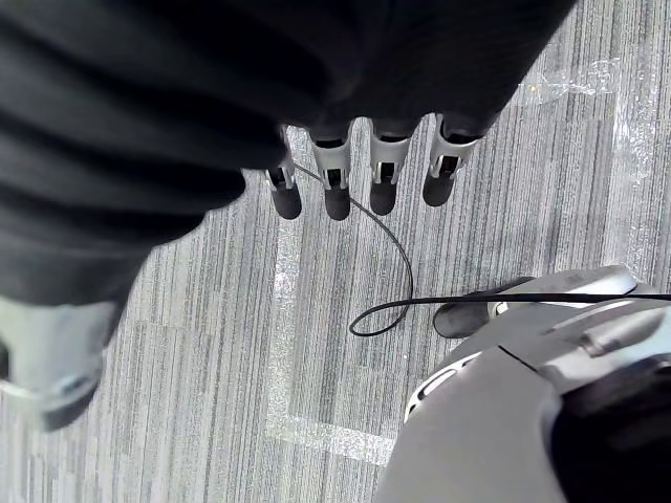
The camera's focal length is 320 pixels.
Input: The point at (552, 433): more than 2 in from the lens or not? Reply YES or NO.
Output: YES.
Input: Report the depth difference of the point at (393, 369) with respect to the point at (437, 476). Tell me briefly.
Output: By about 19.5 in.
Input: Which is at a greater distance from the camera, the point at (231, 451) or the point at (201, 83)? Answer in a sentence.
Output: It's the point at (231, 451).
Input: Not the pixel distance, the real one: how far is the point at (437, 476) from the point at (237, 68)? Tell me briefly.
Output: Looks like 5.2 in.
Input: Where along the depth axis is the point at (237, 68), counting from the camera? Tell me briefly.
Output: Around 2.1 in.
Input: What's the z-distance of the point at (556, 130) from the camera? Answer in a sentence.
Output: It's 21.1 in away.
